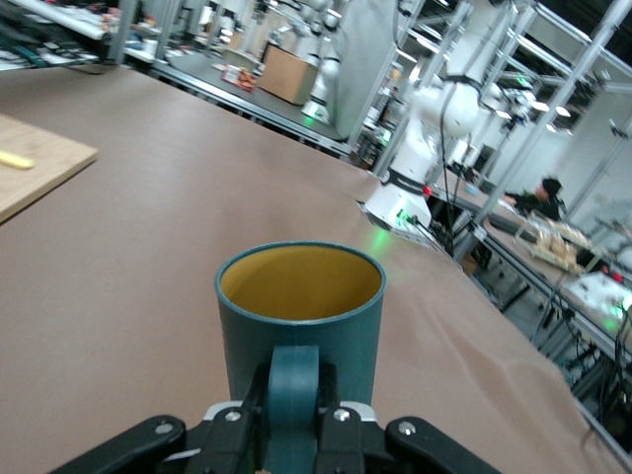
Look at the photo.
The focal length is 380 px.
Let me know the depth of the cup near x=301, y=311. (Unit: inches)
around 8.0 in
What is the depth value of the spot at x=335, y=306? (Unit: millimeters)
around 199 mm
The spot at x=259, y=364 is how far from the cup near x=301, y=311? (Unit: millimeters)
around 59 mm
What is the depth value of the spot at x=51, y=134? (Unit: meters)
around 0.627 m
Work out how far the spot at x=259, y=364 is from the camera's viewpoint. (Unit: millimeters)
around 147 mm
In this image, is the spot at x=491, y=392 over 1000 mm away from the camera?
no
